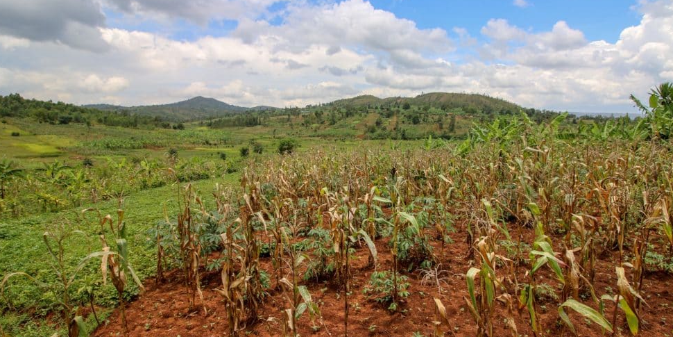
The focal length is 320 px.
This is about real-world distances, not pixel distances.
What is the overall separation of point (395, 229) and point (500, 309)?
1.24 metres

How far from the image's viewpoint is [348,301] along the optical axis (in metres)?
3.21

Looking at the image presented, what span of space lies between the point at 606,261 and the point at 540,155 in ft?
7.84

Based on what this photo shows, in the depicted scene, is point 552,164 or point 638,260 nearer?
point 638,260

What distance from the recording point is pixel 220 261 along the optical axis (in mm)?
3644

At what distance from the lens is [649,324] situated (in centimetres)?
260

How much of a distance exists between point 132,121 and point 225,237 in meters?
77.2

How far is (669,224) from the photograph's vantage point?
2.38m

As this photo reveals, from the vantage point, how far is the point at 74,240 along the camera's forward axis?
5547mm

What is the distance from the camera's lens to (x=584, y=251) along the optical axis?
2519 mm

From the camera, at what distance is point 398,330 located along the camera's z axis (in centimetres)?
274

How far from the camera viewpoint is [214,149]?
3931 centimetres

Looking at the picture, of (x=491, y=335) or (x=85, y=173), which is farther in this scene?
(x=85, y=173)

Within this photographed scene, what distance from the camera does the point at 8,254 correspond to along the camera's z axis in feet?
16.1

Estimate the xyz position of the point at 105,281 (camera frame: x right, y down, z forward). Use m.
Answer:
(-1.36, 0.66, 1.89)

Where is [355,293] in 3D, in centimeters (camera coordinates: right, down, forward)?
(20, 131, 337)

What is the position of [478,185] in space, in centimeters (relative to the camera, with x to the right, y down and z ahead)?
(169, 21, 384)

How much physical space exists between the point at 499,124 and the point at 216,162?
17586 mm

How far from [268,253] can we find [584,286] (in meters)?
3.54

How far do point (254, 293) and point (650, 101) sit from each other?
10.9 meters

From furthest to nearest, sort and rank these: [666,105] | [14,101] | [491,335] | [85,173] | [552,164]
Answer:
1. [14,101]
2. [85,173]
3. [666,105]
4. [552,164]
5. [491,335]

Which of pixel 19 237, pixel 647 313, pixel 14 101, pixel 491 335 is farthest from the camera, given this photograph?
pixel 14 101

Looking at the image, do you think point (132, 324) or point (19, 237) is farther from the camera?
point (19, 237)
